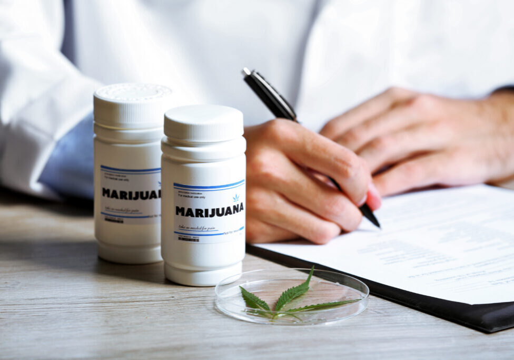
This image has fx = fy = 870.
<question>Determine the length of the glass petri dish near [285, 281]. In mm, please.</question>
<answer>90</answer>
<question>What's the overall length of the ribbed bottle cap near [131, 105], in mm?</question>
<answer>48</answer>
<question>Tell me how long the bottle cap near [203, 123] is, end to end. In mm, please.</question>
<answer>45</answer>
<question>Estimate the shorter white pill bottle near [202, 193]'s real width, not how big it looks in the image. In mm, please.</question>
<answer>48</answer>
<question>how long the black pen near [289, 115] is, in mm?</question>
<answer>144</answer>
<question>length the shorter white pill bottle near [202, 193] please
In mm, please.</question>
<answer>105</answer>
